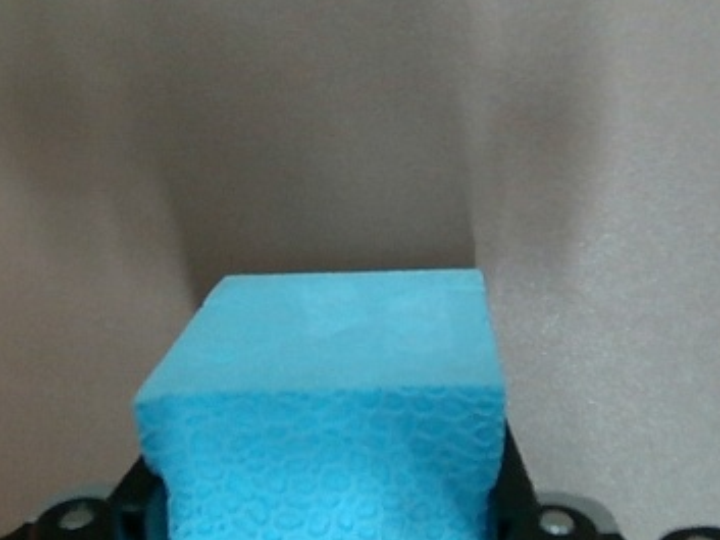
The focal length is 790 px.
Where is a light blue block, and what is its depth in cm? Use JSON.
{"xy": [323, 416], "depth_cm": 12.1}
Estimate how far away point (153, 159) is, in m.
0.186
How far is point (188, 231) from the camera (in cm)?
18.9
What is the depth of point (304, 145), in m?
0.182
